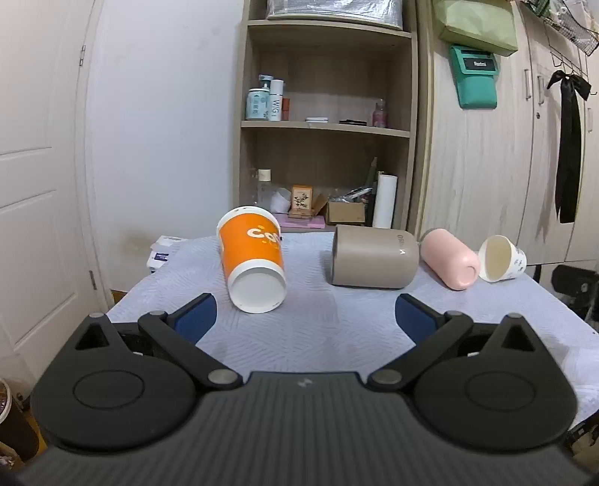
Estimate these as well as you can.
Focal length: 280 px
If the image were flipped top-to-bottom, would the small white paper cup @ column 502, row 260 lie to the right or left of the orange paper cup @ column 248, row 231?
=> right
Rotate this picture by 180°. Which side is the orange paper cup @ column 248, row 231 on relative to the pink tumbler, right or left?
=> right
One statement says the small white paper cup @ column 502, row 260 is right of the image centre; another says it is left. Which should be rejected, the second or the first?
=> the second
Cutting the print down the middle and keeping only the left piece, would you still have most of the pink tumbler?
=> no
